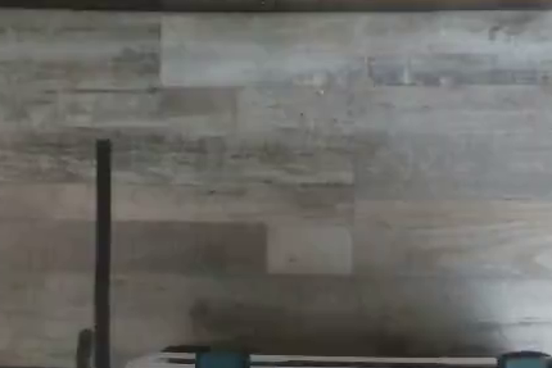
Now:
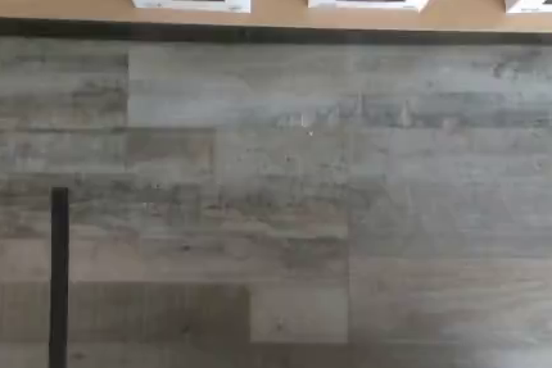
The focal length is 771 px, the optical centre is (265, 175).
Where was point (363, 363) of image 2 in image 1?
[367, 292]
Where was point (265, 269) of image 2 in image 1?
[280, 211]
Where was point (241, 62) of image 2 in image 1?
[260, 28]
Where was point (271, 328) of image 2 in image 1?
[285, 261]
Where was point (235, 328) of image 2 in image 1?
[254, 262]
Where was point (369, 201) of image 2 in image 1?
[373, 151]
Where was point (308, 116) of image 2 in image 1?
[320, 76]
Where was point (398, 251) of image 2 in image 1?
[398, 195]
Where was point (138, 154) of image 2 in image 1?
[170, 111]
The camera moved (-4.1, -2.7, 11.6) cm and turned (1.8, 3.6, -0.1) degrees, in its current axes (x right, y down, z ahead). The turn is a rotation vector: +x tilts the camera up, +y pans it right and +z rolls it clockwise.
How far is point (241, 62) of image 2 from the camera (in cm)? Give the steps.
In image 1: (260, 28)
Lens distortion: small
Without the rotation = (260, 28) rotated by (-1.8, -3.6, 0.1) degrees = (212, 53)
Disparity in x = 212 − 241 = -29 px
Pixels from centre = 212 − 265 = -53 px
Depth = (focal length × move right − pixels from centre × move ahead) / disparity = (771 × (-4.1) − (-53) × 11.6) / (-29) = (-3161.1 − (-614.8)) / (-29) = -2546.3 / (-29) = 87.8 cm
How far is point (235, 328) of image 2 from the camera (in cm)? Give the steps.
In image 1: (254, 262)
Lens distortion: small
Without the rotation = (254, 262) rotated by (-1.8, -3.6, 0.1) degrees = (205, 287)
Disparity in y = 287 − 328 = -41 px
Pixels from centre = 287 − 175 = 112 px
Depth = (focal length × move down − pixels from centre × move ahead) / disparity = (771 × (-2.7) − 112 × 11.6) / (-41) = (-2081.7 − 1299.2) / (-41) = -3380.9 / (-41) = 82.5 cm
